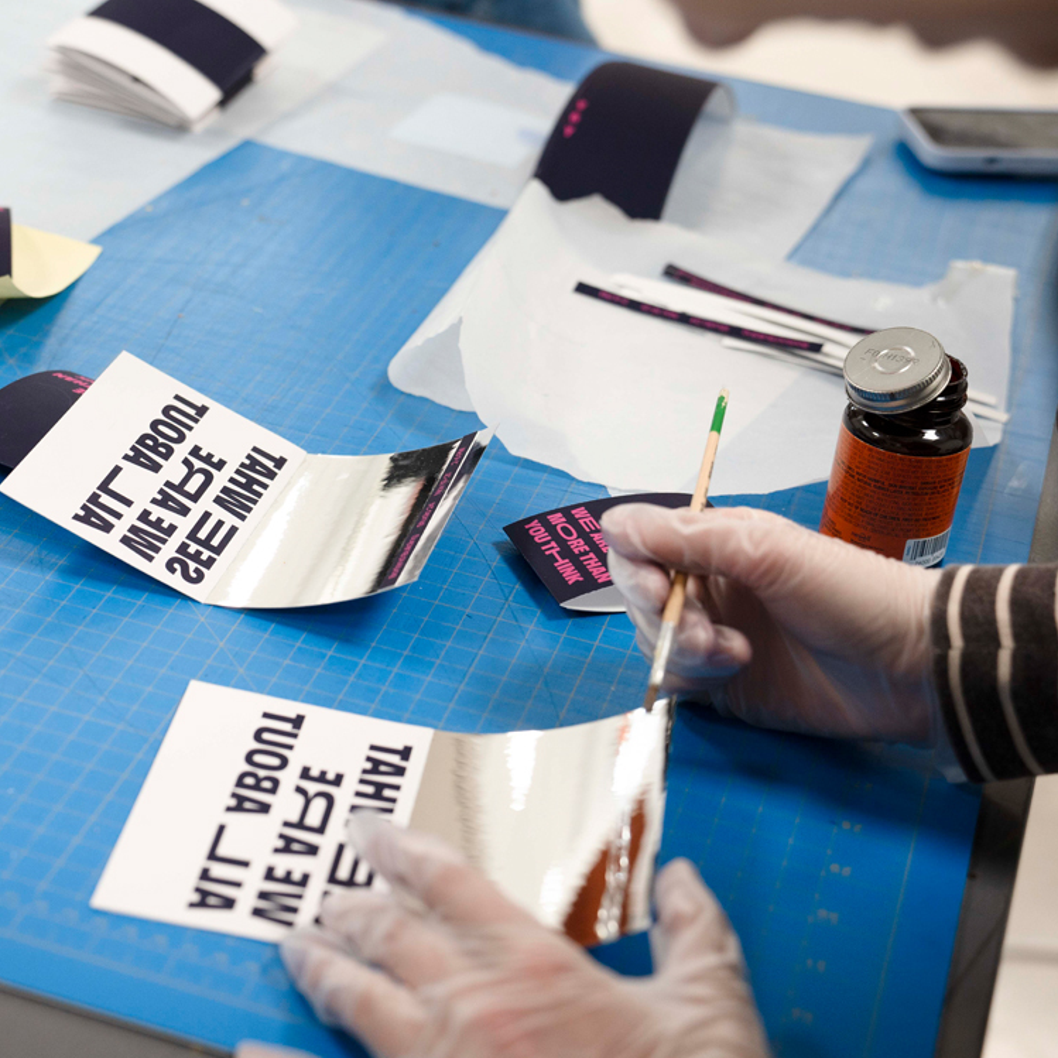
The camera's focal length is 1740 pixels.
How far apart, point to point, are the paintbrush at (680, 575) and the torn glassine paper at (664, 369)?
1. 455 mm
2. 255 mm
2.
The folded card with foil backing at (334, 766) length?
1. 189 mm
2. 110 mm
1.
What distance is the torn glassine paper at (664, 369) from the camera at?
1. 893 mm
2. 1873 mm
1.
For this image, determine the depth of the folded card with foil backing at (334, 766).
1. 1291 mm
2. 2599 mm
3. 5233 mm
4. 641 mm
4.
